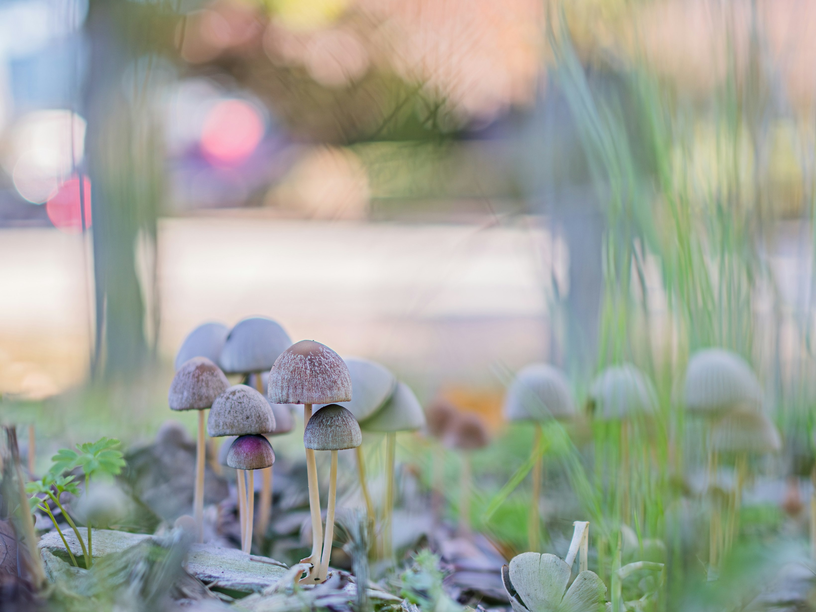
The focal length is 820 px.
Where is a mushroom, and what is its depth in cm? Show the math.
Location: (310, 389)
Opposite edges: (307, 341), (316, 580)
Span in pixels = √((316 - 307)² + (580 - 341)²) = 239 px
Actual span ≈ 7.9 cm
Depth = focal length × actual span / span in pixels = 820 × 7.9 / 239 = 27.1 cm
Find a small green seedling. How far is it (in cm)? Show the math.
Location: (61, 483)
Opposite edges: (56, 530), (99, 438)
Span in pixels = √((99 - 56)² + (530 - 438)²) = 102 px
Actual span ≈ 3.5 cm
Depth = focal length × actual span / span in pixels = 820 × 3.5 / 102 = 28.1 cm
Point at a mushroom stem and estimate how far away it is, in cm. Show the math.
Location: (329, 519)
Opposite edges: (323, 581), (335, 451)
Span in pixels = √((335 - 323)² + (581 - 451)²) = 131 px
Actual span ≈ 4.7 cm
Depth = focal length × actual span / span in pixels = 820 × 4.7 / 131 = 29.4 cm
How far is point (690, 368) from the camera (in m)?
0.37
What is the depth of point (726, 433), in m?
0.40
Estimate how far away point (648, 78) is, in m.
0.36
